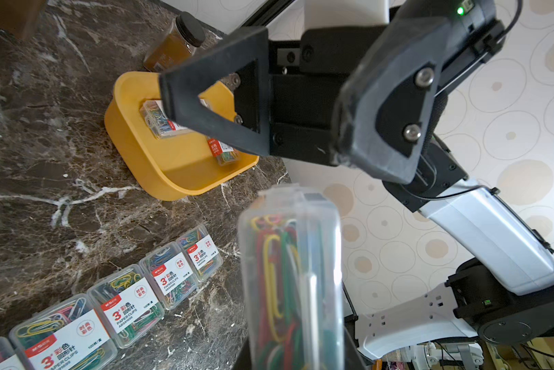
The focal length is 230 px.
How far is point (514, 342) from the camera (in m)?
0.312
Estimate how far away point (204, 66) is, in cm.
9.2
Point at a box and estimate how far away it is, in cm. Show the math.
Position in the image: (127, 305)
Endpoints: (111, 274), (143, 334)
Size in the image = √((143 − 111)² + (334 − 274)²) = 68 px
True size ≈ 7.1 cm
Distance from the camera = focal length × true size ÷ size in the image = 230 × 7.1 ÷ 68 = 24.0 cm
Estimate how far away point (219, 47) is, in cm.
10.0
